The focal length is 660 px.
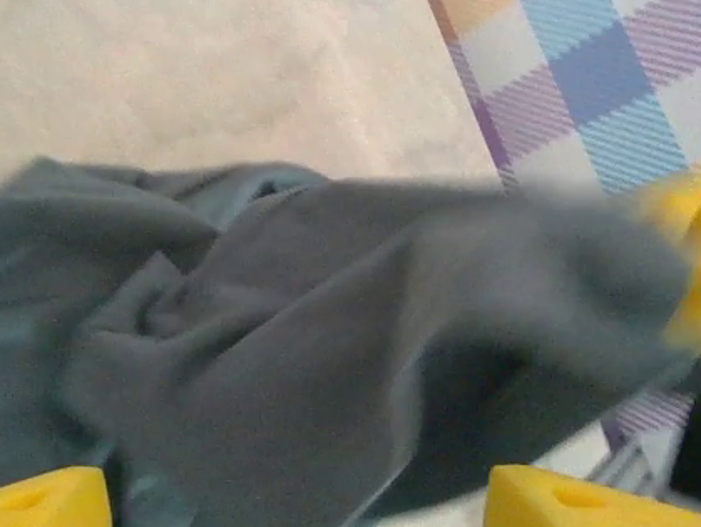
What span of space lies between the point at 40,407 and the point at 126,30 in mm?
259

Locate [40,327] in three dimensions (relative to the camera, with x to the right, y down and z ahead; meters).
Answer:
(-0.130, 0.027, 0.266)

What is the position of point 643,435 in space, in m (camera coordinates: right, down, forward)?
(0.330, 0.195, 0.775)

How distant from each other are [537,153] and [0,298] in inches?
26.58

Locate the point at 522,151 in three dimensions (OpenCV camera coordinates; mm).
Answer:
(208, -137, 818)

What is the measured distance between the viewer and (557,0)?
0.770 m

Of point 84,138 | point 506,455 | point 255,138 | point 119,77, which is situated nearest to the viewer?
point 506,455

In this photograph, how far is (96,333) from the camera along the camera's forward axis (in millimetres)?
270

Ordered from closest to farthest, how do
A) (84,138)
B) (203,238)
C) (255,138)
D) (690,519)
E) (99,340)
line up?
(690,519) → (99,340) → (203,238) → (84,138) → (255,138)

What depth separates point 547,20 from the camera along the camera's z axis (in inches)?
30.69

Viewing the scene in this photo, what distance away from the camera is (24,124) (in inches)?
13.17

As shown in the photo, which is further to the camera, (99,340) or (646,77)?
(646,77)

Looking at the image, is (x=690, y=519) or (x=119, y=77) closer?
(x=690, y=519)

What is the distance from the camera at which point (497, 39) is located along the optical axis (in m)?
0.818

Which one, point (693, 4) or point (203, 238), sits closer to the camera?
point (203, 238)

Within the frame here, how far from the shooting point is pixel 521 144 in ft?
2.680

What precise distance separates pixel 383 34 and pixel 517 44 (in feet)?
0.703

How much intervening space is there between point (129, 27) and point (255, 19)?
13.1 centimetres

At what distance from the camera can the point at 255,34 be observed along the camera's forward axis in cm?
51.2

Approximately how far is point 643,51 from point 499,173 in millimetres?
195

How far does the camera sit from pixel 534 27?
79.0 centimetres

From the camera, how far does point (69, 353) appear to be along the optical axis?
0.272 metres

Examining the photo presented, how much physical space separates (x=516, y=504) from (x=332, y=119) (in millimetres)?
489
